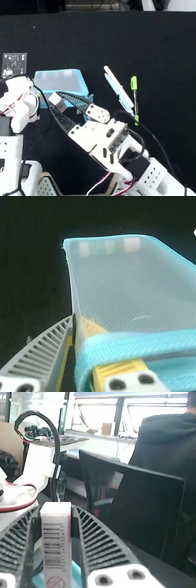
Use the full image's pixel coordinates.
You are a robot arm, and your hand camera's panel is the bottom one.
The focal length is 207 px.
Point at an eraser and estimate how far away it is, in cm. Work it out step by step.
Pixel: (56, 547)
Opposite edges: (43, 545), (71, 544)
Apparent size = √((71 − 43)² + (545 − 544)²) = 28 px
Physical size ≈ 1.8 cm
Depth = focal length × physical size ÷ apparent size = 207 × 1.8 ÷ 28 = 13.3 cm
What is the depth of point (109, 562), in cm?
8.4
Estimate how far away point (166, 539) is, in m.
0.67
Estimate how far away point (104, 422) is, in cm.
279.3
